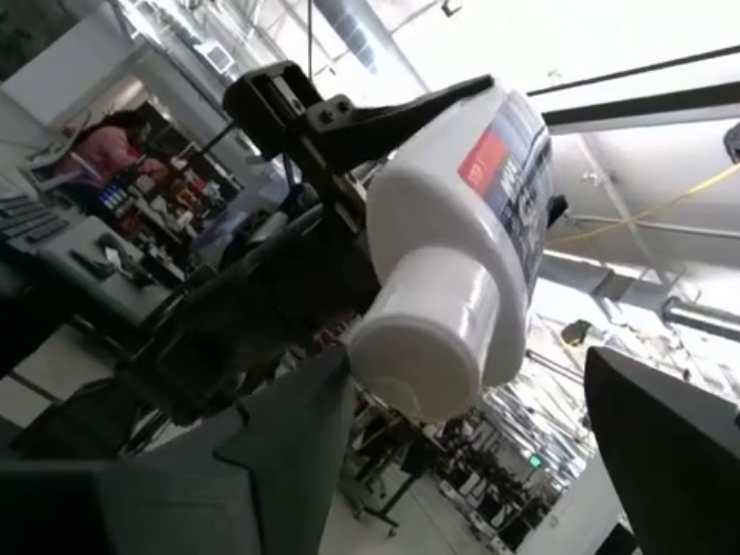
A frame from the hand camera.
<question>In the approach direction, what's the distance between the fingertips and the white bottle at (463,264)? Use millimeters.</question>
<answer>10</answer>
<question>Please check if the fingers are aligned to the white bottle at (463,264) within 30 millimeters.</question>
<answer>yes</answer>
